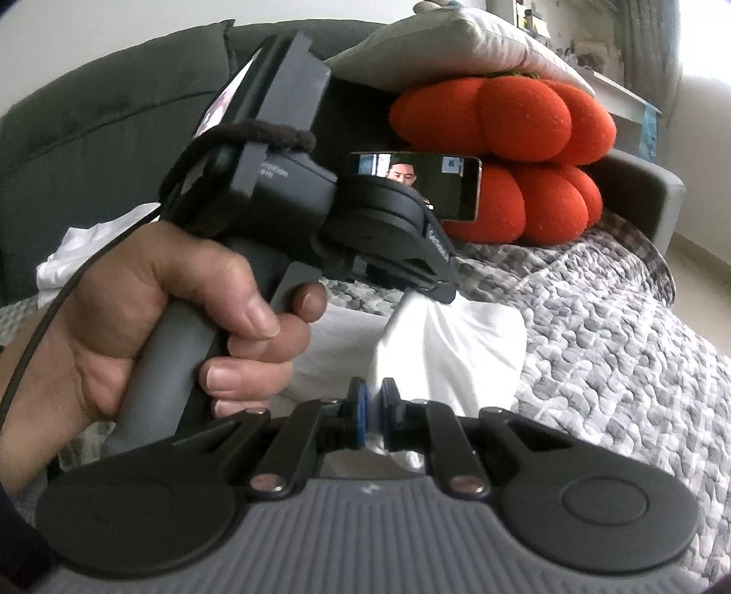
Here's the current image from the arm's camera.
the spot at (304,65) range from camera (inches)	4.6
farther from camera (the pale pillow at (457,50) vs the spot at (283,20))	spot at (283,20)
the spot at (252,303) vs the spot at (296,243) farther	spot at (296,243)
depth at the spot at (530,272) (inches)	14.8
